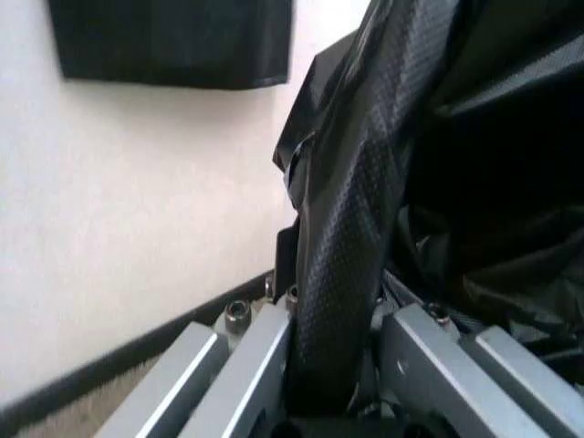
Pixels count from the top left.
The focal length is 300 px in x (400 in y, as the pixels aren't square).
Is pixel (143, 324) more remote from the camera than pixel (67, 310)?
yes
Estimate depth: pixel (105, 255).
Somewhere near 444mm.
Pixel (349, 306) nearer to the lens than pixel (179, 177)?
yes
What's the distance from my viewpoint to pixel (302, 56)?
Its depth is about 515mm.
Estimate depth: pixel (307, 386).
Approximately 84mm.
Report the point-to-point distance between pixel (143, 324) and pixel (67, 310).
Around 131mm.
